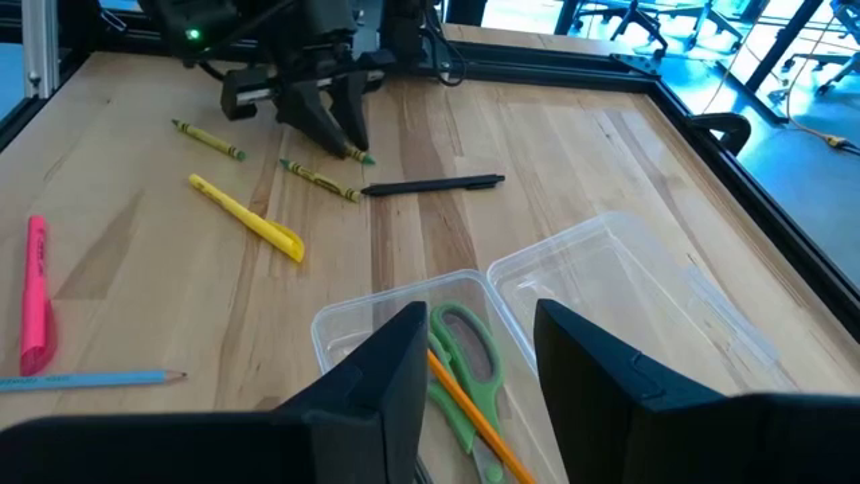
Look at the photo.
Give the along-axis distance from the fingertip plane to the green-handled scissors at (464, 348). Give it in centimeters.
Approximately 16.6 cm.
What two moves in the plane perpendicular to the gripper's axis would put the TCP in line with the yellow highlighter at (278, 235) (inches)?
In the tool frame, pointing the fingers straight at the yellow highlighter at (278, 235) calls for a shift of 5.4 in left and 2.3 in down.
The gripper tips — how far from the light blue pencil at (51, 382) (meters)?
Around 0.286 m to the light blue pencil at (51, 382).
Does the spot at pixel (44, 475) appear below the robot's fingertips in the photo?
Yes.
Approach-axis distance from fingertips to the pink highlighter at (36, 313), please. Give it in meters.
0.145 m along the approach axis.
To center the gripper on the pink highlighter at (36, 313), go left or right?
Looks like left.
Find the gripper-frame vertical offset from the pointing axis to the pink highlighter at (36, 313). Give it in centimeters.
The gripper's vertical error to the pink highlighter at (36, 313), expressed in its own frame, is 8.1 cm down.
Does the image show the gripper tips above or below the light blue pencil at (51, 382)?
The gripper tips appear above the light blue pencil at (51, 382) in the image.
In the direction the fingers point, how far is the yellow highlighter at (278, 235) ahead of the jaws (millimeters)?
About 230 mm, forward only.
